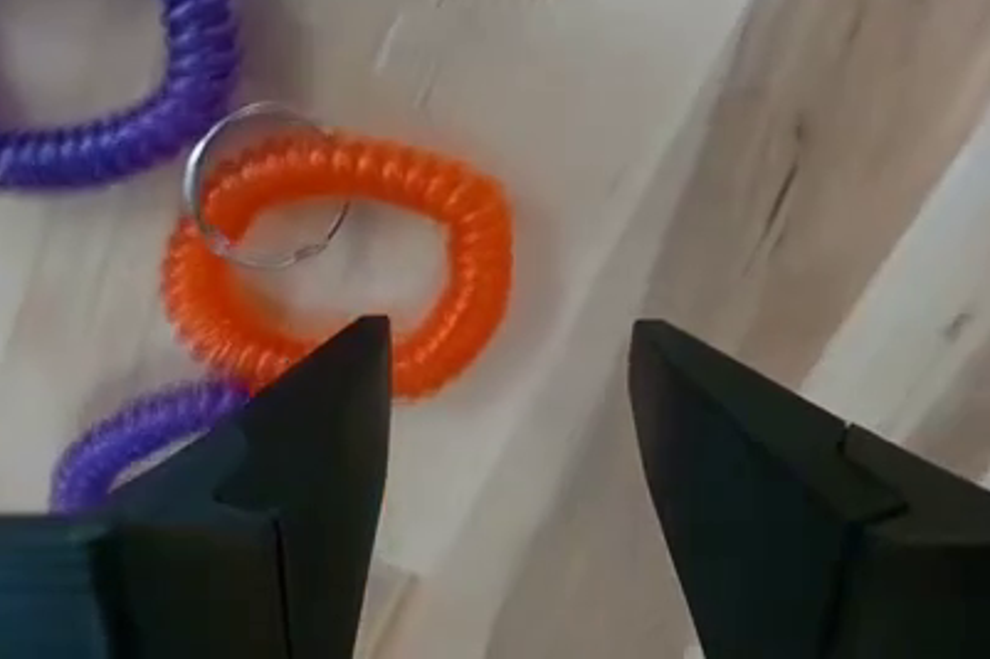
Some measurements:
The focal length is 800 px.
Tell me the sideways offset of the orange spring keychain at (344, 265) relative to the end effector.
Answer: Roughly 1.1 inches left.
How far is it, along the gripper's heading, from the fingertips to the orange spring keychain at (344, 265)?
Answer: 1.0 inches in the pointing direction.
